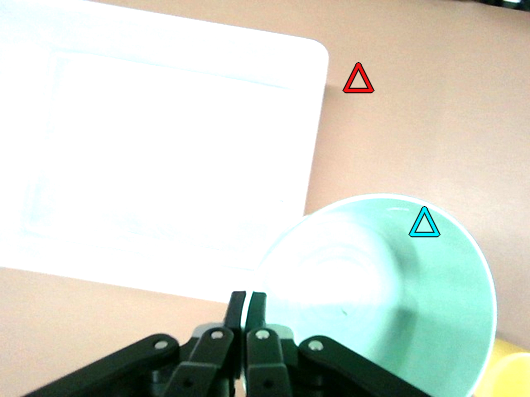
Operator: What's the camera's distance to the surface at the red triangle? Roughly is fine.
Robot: about 38 cm
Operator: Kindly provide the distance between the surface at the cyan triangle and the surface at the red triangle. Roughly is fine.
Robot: about 27 cm
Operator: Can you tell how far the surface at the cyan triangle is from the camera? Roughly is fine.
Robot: about 16 cm
